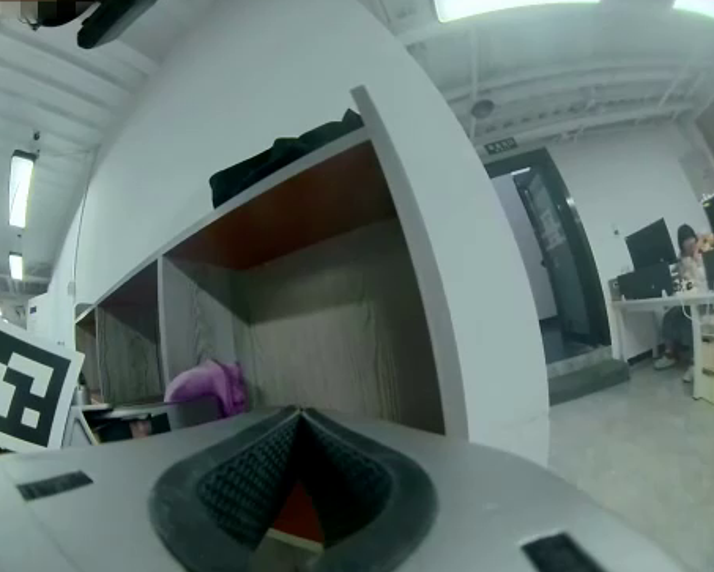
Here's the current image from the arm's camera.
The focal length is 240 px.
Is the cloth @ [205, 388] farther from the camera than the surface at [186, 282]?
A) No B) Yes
A)
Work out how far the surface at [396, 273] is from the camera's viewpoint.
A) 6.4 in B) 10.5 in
B)
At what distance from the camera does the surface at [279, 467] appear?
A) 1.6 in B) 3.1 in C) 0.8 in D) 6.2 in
B)
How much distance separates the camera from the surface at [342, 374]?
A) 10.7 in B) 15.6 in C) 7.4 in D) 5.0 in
A)
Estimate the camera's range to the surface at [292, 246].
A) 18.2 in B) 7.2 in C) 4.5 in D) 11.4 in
D)
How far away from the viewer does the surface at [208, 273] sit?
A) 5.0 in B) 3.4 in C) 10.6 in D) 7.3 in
C)
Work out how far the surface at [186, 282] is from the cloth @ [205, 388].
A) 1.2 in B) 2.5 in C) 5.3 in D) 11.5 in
C)
